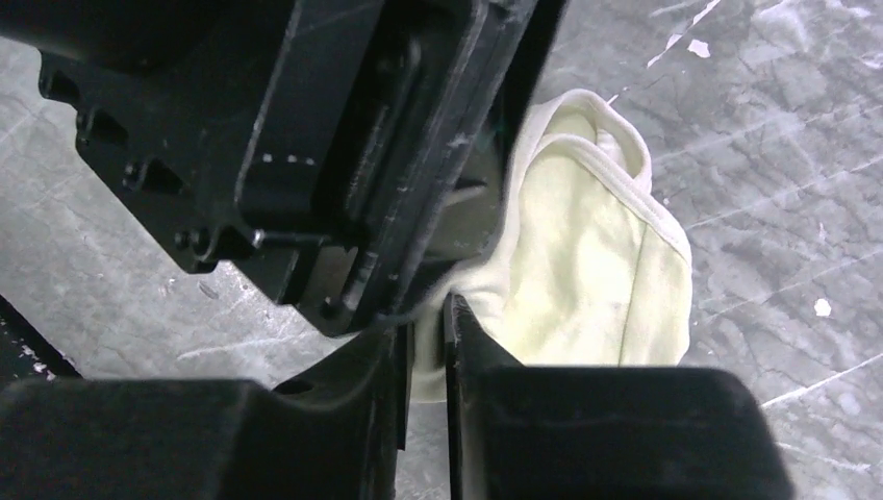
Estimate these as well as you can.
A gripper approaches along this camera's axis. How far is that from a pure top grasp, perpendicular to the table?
2 deg

